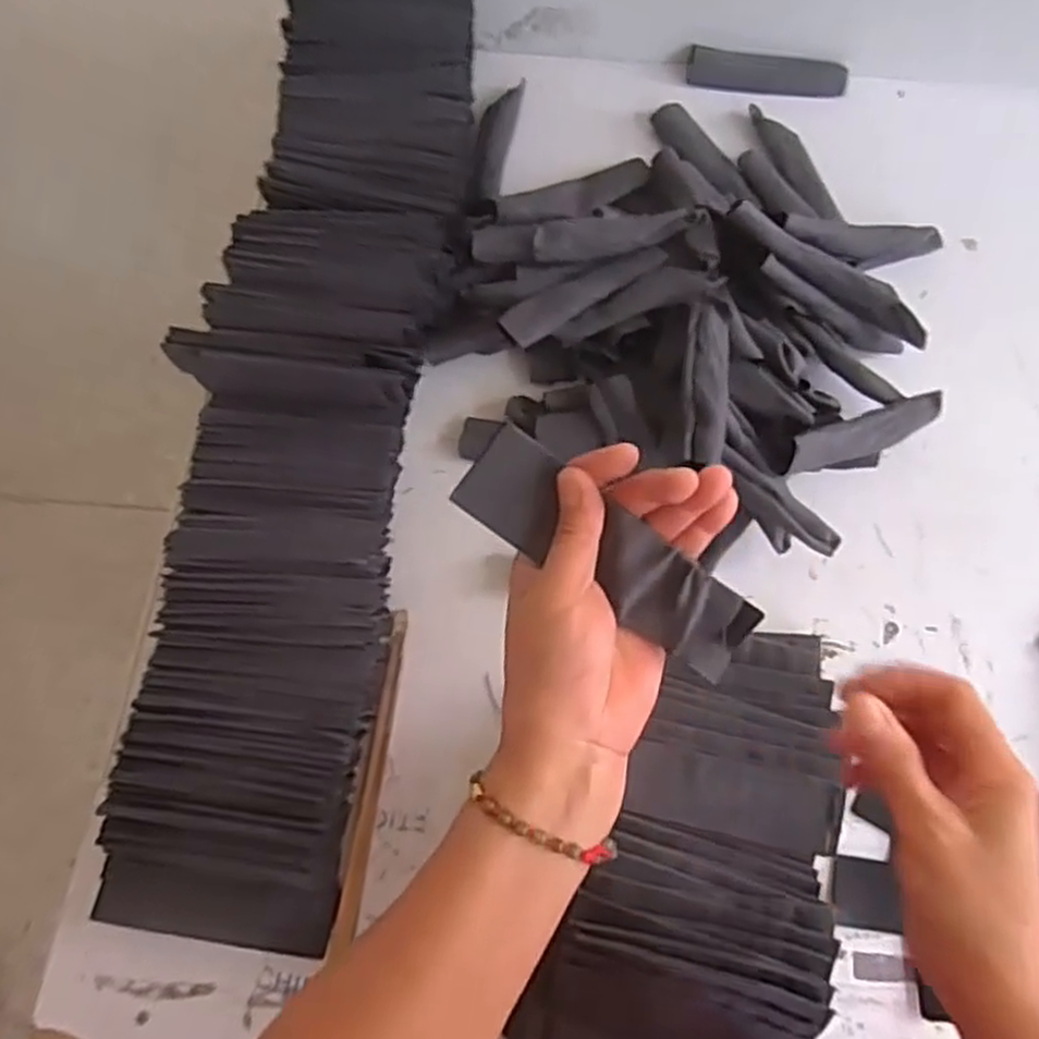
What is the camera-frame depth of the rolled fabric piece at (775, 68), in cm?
80.9
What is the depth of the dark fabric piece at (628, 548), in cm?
37.8
